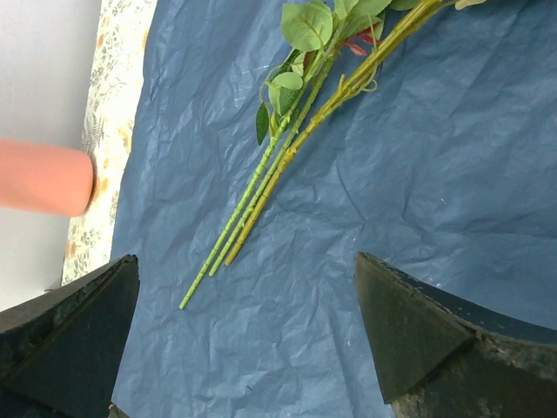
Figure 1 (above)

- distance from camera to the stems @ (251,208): 13.1 in
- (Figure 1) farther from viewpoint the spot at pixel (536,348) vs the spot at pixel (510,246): the spot at pixel (510,246)
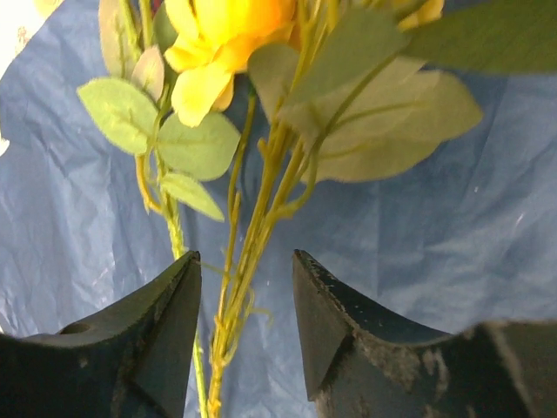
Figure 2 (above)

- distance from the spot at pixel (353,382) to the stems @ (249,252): 3.2 in
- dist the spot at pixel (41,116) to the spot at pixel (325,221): 7.0 in
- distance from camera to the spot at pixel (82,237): 9.4 in
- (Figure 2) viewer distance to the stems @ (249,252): 5.5 in
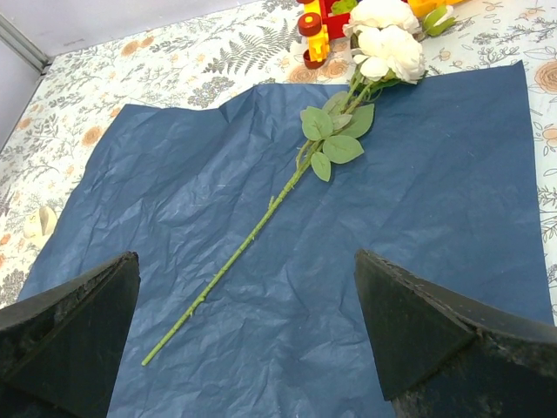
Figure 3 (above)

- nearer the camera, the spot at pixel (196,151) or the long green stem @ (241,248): the long green stem @ (241,248)
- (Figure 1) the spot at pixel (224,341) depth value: 13.8 in
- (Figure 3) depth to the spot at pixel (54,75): 29.5 in
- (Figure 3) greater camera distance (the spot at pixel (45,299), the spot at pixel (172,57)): the spot at pixel (172,57)
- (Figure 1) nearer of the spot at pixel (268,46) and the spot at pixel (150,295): the spot at pixel (268,46)
